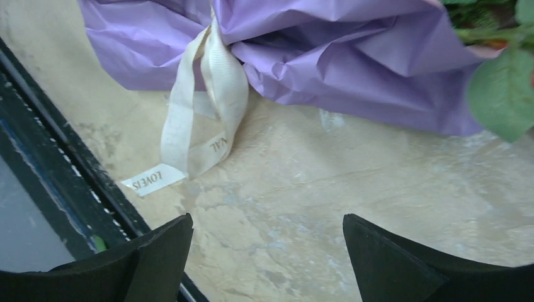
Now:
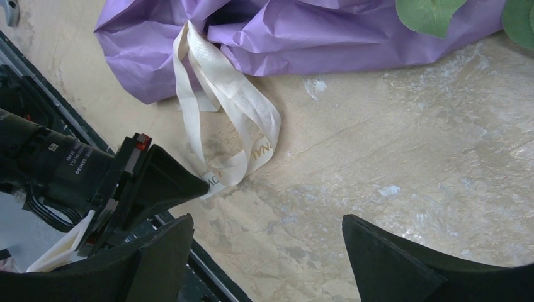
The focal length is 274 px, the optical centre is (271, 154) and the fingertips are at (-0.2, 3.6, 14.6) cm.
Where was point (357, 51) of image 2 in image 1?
[400, 111]
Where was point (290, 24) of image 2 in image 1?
[343, 73]
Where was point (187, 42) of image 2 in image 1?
[204, 47]
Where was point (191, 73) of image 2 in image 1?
[199, 78]
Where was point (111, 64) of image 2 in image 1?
[92, 39]
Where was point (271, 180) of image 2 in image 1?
[263, 203]
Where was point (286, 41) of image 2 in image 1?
[334, 90]
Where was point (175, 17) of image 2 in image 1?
[188, 7]
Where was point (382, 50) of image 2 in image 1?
[425, 117]
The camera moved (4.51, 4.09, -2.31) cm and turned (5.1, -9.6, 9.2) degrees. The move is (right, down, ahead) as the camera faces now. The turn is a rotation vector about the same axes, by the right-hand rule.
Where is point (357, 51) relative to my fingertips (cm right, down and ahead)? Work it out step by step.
Match in image 1: (400, 111)
Lens distortion: small
Corrected for the turn = (400, 111) rotated by (-5.1, 9.6, -9.2) degrees = (451, 107)
Parallax in x = 451 - 357 = 94 px
Pixels from centre = 451 - 271 = 180 px
Depth = (focal length × move right - pixels from centre × move ahead) / parallax = (274 × 4.51 - 180 × (-2.31)) / 94 = (1235.74 - (-415.8)) / 94 = 1651.54 / 94 = 17.6 cm
Right of the camera = (x - centre x) × depth / focal length = (357 - 271) × 17.6 / 274 = 5.5 cm
Down from the camera = (y - centre y) × depth / focal length = (51 - 154) × 17.6 / 274 = -6.6 cm
From the fingertips = (right, down, depth) - fingertips = (5.5, -6.6, 17.6) - (-0.2, 3.6, 14.6) = (5.7, -10.2, 3.0) cm
Is that point where the fingertips would close? no
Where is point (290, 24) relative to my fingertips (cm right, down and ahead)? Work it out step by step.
Match in image 1: (343, 73)
Lens distortion: small
Corrected for the turn = (343, 73) rotated by (-5.1, 9.6, -9.2) degrees = (379, 81)
Parallax in x = 379 - 290 = 89 px
Pixels from centre = 379 - 271 = 108 px
Depth = (focal length × move right - pixels from centre × move ahead) / parallax = (274 × 4.51 - 108 × (-2.31)) / 89 = (1235.74 - (-249.48)) / 89 = 1485.22 / 89 = 16.7 cm
Right of the camera = (x - centre x) × depth / focal length = (290 - 271) × 16.7 / 274 = 1.2 cm
Down from the camera = (y - centre y) × depth / focal length = (24 - 154) × 16.7 / 274 = -7.9 cm
From the fingertips = (right, down, depth) - fingertips = (1.2, -7.9, 16.7) - (-0.2, 3.6, 14.6) = (1.4, -11.5, 2.1) cm
Is that point where the fingertips would close? no
